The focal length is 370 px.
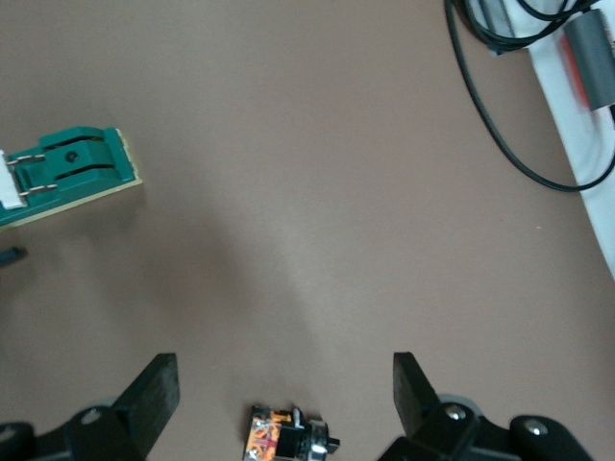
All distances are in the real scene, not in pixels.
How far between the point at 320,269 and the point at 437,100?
0.658 feet

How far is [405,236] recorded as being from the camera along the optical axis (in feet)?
1.150

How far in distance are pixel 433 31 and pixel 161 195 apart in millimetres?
302

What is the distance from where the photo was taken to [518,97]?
0.377 metres

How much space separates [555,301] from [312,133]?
29.8 centimetres

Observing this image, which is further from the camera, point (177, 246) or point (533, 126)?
point (533, 126)

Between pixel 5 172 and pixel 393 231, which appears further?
pixel 393 231

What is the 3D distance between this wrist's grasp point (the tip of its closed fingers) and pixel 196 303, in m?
0.175

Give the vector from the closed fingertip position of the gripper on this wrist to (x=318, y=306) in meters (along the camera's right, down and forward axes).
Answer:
(0.018, 0.007, 0.170)

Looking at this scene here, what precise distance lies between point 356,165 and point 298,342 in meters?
0.169

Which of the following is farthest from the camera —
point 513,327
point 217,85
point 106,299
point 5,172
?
point 513,327

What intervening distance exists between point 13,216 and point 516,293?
0.441 m

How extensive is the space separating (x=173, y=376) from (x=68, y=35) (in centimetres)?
30.9

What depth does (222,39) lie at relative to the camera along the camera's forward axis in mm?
328

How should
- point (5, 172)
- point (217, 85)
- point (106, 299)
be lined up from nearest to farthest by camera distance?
1. point (5, 172)
2. point (106, 299)
3. point (217, 85)

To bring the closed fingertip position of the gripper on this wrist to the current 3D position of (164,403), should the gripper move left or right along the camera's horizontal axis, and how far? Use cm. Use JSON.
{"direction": "left", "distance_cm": 4.3}

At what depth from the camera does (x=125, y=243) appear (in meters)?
0.308

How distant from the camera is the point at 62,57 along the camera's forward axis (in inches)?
11.99

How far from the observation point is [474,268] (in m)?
0.362

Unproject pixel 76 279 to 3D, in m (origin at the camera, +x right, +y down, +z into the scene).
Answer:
(-0.190, 0.038, 0.300)

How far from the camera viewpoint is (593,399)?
37.9cm

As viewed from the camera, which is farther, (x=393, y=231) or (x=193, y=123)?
(x=393, y=231)

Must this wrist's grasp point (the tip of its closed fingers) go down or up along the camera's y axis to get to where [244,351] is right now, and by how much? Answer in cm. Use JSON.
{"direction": "down", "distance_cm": 4.4}

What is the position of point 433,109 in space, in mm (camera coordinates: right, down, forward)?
(120, -120, 360)

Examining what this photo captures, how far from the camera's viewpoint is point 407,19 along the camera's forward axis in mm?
359

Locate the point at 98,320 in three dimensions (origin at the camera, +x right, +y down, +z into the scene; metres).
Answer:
(-0.173, 0.072, 0.302)

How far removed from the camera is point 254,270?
1.067 ft
